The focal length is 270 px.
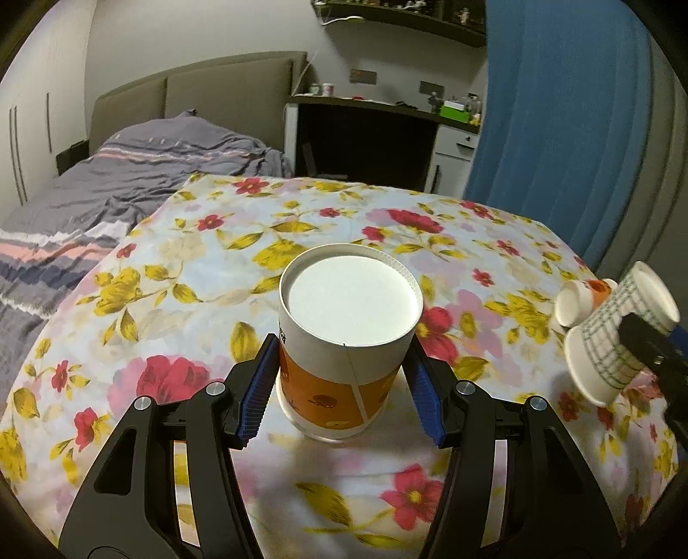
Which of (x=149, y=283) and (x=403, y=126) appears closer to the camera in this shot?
(x=149, y=283)

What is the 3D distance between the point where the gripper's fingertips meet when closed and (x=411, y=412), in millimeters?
72

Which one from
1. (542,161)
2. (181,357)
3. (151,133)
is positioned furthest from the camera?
(151,133)

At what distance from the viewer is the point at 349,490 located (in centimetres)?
10.5

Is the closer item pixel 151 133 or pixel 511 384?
pixel 511 384

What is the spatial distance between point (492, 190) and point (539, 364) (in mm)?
1010

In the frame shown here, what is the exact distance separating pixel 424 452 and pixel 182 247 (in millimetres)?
304

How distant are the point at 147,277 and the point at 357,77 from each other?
1.718 meters

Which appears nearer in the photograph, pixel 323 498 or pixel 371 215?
pixel 323 498

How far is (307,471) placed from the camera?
0.369ft

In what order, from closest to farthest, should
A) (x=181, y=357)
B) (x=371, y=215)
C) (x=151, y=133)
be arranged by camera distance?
(x=181, y=357) < (x=371, y=215) < (x=151, y=133)

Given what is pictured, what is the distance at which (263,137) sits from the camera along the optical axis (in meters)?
1.268

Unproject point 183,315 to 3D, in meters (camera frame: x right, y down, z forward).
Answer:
(-0.131, 0.035, 0.188)

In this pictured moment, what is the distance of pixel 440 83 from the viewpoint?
4.307ft

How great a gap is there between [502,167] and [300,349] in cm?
113.6

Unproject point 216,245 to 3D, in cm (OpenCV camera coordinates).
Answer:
(-14.0, -3.2, 27.1)

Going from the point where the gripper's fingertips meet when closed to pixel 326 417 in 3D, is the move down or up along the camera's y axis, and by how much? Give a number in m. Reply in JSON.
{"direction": "down", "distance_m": 0.027}

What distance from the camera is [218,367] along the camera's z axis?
15.8cm

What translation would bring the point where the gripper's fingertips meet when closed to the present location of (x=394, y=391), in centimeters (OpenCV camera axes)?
(3.6, 4.3, 2.9)

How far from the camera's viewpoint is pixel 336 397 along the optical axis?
9.3 cm

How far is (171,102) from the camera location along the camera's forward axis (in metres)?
1.153

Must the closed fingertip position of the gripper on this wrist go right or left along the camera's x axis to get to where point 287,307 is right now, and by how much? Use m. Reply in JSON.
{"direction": "left", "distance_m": 0.018}

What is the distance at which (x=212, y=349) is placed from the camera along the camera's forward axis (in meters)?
0.169

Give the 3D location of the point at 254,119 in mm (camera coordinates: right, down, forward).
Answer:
(-485, -865, 1225)

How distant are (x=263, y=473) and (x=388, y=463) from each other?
0.070 m

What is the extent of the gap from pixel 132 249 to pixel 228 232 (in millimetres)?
133

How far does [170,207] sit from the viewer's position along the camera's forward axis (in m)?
0.337
